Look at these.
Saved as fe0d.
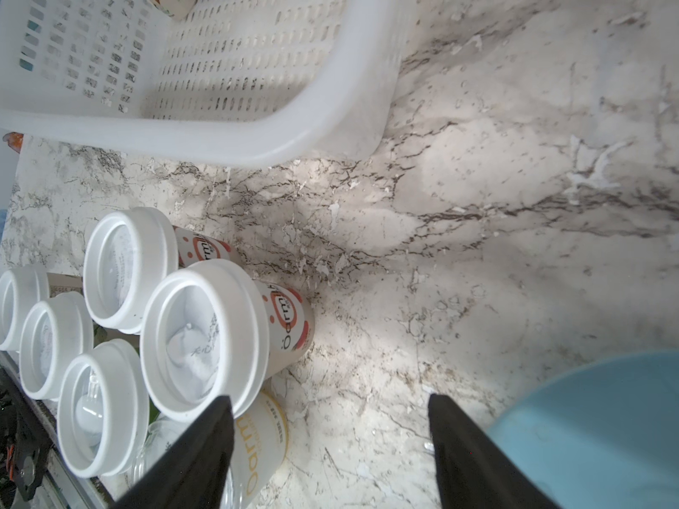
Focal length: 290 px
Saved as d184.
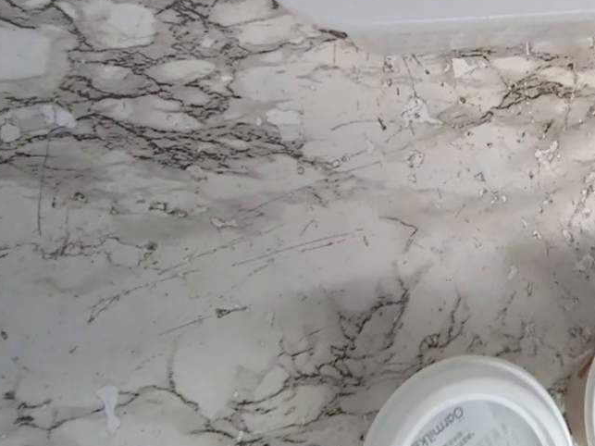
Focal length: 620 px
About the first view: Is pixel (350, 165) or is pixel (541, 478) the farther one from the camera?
Probably pixel (350, 165).
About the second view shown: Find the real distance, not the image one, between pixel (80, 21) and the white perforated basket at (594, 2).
It's about 22.6 cm.
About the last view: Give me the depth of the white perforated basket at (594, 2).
The camera is 19.0 cm from the white perforated basket at (594, 2).
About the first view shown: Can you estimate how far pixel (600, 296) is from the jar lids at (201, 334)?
The distance is about 18.5 cm.
